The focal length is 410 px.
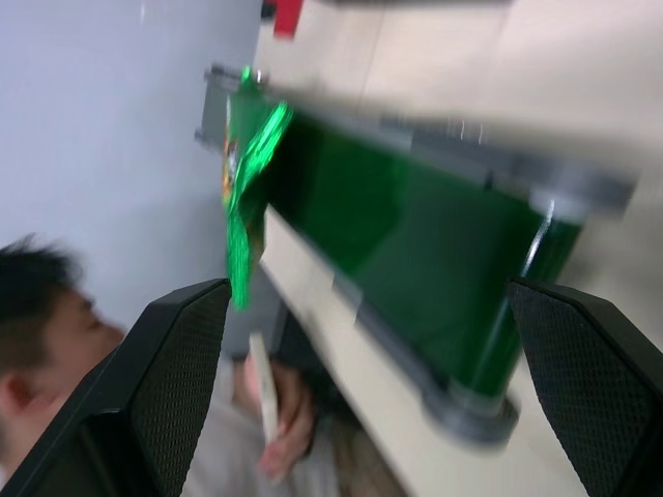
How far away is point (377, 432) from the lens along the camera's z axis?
332 mm

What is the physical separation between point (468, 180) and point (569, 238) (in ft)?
0.15

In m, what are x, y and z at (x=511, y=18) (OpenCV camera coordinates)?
(0.109, -0.143, 0.243)

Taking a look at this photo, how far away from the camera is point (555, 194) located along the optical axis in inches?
5.01

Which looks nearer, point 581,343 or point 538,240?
point 581,343

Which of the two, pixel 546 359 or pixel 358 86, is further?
pixel 358 86

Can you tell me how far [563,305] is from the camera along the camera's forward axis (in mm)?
78

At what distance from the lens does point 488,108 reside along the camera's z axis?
0.25 meters

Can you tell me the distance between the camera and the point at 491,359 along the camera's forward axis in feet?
0.49

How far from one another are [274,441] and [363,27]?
0.44 meters

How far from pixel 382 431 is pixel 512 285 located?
263 millimetres

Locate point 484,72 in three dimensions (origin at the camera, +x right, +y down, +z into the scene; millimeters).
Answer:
(98, -116, 258)

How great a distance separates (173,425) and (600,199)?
12.9cm

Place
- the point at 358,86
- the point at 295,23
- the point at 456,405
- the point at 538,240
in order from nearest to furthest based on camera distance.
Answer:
the point at 538,240, the point at 456,405, the point at 358,86, the point at 295,23

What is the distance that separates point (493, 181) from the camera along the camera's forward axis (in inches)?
5.89

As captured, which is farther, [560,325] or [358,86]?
[358,86]

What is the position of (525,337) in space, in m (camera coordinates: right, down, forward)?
(0.046, 0.020, 0.094)

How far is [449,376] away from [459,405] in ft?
0.04

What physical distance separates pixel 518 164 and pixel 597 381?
3.59 inches

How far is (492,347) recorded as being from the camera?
0.15 metres

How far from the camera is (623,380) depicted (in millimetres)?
62

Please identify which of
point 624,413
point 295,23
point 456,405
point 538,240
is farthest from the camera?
point 295,23

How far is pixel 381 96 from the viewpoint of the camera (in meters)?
0.35
